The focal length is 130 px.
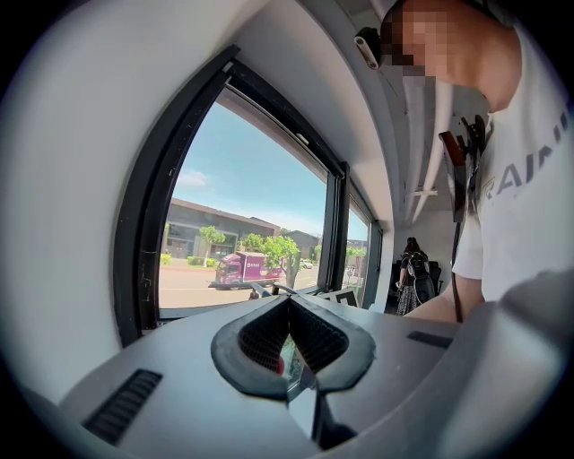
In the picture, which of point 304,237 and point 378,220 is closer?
point 304,237

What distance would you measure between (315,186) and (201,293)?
2.520ft

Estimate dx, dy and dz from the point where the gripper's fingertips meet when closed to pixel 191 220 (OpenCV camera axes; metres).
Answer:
(-0.283, -0.079, 0.227)

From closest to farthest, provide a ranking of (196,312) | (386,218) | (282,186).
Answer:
(196,312), (282,186), (386,218)

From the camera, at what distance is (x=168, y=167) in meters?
0.209

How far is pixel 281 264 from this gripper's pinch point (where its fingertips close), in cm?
50.6

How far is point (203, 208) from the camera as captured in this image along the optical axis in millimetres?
360

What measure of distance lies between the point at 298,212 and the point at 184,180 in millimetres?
504

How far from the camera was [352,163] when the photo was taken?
2.879 ft

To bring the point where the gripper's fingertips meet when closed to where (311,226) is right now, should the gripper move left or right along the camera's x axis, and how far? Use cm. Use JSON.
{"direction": "right", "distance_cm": 12.5}

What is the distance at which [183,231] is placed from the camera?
320 millimetres

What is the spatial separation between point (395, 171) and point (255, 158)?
1.444 m

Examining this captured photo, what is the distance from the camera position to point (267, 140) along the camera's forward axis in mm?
523

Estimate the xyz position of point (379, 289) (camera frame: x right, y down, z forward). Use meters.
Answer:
(2.058, 1.357, 2.576)

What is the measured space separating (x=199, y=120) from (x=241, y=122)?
231mm

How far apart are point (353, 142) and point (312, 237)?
619 millimetres

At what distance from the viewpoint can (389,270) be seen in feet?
8.343

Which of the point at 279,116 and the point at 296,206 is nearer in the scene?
the point at 279,116

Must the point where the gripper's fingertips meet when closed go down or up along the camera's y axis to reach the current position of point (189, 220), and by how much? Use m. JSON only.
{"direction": "up", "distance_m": 0.079}

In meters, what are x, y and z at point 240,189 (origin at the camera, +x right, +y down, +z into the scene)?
(-0.167, -0.139, 0.453)

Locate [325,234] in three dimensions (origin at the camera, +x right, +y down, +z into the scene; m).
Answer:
(0.230, 0.034, 0.833)

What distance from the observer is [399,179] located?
4.091ft

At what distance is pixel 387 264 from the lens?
8.454ft

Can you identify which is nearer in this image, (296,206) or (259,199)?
(259,199)

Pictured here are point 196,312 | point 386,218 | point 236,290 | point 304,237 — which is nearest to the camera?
point 196,312

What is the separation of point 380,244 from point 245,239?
314.0 cm

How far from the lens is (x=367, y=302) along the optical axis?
2.231 meters
